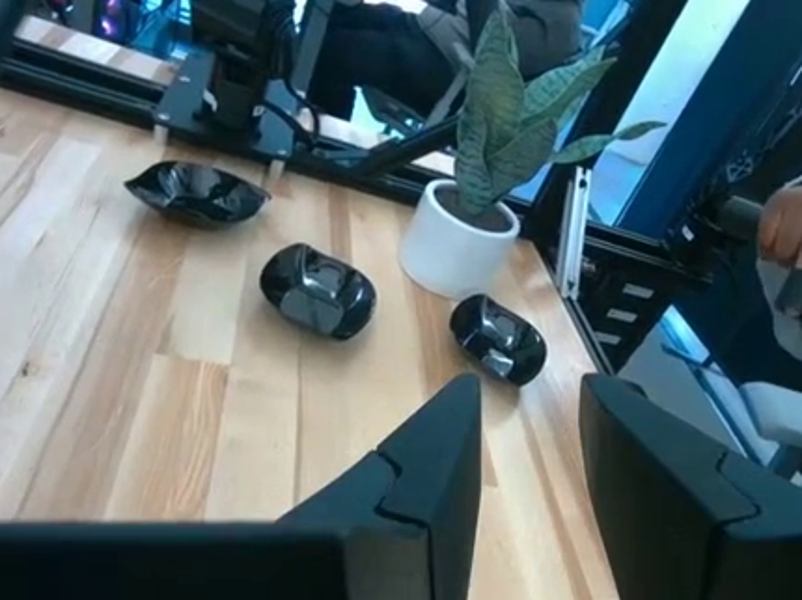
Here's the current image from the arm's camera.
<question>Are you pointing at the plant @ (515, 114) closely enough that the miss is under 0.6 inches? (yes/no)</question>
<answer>No.</answer>
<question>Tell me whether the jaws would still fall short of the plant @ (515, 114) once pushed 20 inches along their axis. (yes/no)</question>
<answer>No.</answer>
